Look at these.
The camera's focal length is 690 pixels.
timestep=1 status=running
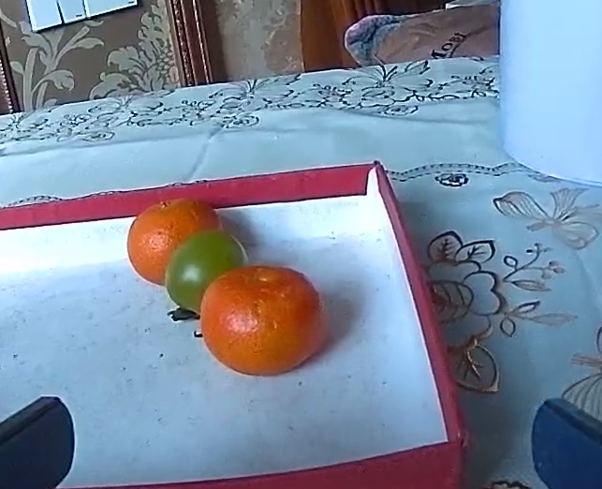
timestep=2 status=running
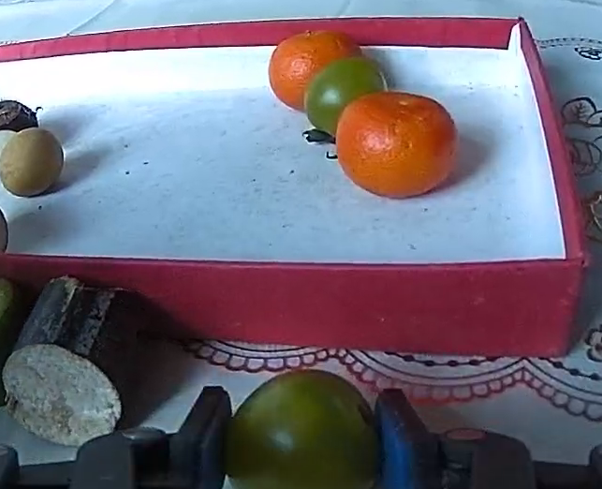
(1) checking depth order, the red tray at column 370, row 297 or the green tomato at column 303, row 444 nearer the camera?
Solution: The green tomato
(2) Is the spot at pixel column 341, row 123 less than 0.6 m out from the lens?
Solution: Yes
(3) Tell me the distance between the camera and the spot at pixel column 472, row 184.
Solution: Around 0.255 m
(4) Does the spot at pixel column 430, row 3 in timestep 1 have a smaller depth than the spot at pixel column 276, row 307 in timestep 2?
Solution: No
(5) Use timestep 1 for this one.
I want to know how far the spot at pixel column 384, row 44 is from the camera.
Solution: Around 1.129 m
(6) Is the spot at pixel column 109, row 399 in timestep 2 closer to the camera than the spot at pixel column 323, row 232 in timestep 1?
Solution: Yes
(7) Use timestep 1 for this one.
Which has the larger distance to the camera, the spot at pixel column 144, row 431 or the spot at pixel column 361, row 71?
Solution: The spot at pixel column 361, row 71
